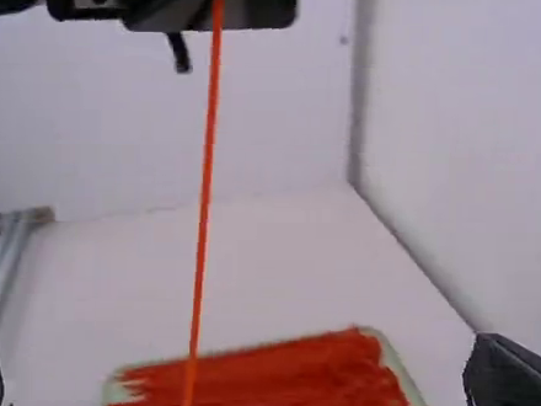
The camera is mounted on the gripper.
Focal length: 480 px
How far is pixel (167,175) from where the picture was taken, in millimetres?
approx. 954 mm
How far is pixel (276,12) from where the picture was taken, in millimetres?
approx. 200 mm
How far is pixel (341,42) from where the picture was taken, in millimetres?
approx. 916 mm
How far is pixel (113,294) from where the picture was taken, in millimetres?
approx. 755 mm
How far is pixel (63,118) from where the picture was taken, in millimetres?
approx. 847 mm
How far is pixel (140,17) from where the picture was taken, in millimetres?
approx. 171 mm
